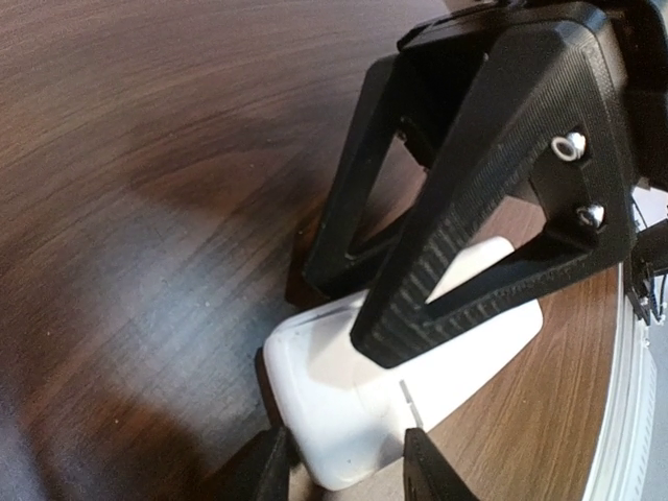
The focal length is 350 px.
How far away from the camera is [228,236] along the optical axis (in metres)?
0.116

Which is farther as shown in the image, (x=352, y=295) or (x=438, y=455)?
(x=352, y=295)

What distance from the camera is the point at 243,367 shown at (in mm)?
102

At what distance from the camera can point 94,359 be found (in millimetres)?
81

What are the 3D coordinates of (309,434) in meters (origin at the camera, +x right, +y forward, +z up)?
(-0.009, 0.086, -0.046)

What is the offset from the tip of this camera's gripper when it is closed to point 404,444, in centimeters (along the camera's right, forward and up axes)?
(1.8, 0.2, -0.2)

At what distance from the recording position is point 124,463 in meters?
0.074

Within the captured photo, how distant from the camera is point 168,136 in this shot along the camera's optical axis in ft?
0.384

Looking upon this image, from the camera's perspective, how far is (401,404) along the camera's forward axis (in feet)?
0.327

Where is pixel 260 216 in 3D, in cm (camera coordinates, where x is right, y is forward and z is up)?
(-3.0, 12.4, 1.6)

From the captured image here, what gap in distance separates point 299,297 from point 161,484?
0.250 feet

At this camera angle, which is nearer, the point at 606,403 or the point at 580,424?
the point at 580,424

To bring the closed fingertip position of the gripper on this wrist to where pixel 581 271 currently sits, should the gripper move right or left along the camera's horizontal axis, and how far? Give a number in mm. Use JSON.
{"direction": "right", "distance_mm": 61}

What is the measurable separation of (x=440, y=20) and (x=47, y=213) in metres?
0.145

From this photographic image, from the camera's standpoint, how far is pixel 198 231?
0.365 feet

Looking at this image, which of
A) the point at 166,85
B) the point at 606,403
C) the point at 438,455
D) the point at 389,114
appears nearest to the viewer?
the point at 438,455

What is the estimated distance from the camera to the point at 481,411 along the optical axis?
0.463 feet

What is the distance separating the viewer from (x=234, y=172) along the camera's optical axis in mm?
126

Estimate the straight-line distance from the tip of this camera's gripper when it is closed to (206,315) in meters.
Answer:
0.057

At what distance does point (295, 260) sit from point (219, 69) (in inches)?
3.92

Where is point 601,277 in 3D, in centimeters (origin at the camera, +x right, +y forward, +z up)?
(24.4, 26.9, -1.5)

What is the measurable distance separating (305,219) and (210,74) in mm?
83

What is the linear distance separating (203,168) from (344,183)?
0.185 feet

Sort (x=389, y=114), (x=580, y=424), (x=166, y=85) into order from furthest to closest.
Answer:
(x=580, y=424), (x=166, y=85), (x=389, y=114)

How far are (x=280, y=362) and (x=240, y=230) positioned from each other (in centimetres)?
5.0

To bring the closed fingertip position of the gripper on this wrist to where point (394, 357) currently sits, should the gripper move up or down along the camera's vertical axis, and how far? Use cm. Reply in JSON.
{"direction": "up", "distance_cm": 3.0}

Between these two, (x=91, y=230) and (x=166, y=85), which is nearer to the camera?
(x=91, y=230)
